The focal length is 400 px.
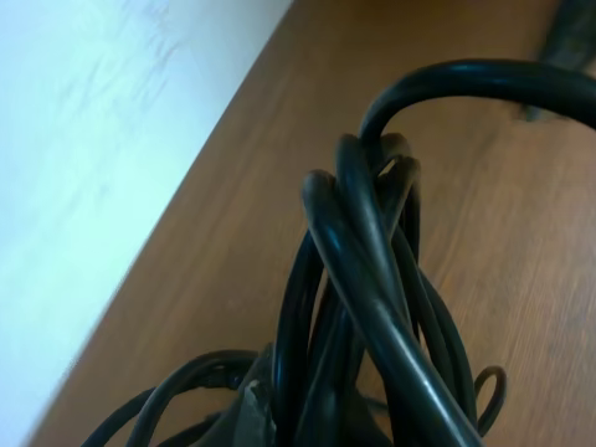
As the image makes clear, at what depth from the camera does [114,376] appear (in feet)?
1.664

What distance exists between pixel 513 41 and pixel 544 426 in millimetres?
436

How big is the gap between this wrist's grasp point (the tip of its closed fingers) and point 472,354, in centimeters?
30.9

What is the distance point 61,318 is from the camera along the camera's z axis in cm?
52.1

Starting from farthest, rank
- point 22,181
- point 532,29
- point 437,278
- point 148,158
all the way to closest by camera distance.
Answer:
point 148,158, point 532,29, point 22,181, point 437,278

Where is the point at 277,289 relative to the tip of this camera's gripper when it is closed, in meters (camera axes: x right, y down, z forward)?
(-0.025, 0.043, 0.372)

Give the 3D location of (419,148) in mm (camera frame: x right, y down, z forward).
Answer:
(144, -89, 476)

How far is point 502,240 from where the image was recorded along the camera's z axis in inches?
15.17

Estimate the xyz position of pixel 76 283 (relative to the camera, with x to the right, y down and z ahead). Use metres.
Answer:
(-0.287, 0.078, 0.528)

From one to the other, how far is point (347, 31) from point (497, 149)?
13.17 inches

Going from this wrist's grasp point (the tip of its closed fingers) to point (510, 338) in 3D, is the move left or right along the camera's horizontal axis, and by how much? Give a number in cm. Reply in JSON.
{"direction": "right", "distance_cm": 18.4}

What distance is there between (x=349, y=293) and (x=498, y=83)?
0.048 metres

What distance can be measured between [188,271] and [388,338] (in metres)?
0.503

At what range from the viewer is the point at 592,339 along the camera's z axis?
319 millimetres

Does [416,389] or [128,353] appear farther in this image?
[128,353]

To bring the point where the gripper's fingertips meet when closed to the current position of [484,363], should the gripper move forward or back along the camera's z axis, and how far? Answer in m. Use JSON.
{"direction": "forward", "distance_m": 0.248}

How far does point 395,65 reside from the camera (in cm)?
55.8

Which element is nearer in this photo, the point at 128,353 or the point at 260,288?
the point at 260,288

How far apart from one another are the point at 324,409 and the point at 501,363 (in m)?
0.333

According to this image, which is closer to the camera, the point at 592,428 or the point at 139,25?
the point at 592,428

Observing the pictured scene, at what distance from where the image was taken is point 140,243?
1.954 feet

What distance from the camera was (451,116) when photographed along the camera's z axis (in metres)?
0.479

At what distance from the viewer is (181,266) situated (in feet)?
1.797

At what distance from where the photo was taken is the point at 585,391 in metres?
0.305

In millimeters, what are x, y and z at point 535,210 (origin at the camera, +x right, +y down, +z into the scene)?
(232, -13, 385)

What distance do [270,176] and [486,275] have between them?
30.3 cm

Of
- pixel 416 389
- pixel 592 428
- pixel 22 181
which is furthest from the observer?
pixel 22 181
